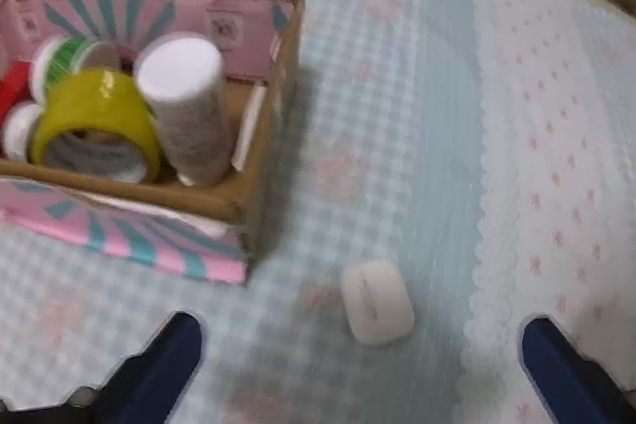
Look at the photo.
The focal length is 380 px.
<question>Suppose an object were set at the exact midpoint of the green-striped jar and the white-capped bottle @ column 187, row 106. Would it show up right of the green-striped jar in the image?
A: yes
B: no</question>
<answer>A</answer>
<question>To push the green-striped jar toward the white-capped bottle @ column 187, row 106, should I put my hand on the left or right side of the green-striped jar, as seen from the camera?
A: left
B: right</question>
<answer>A</answer>
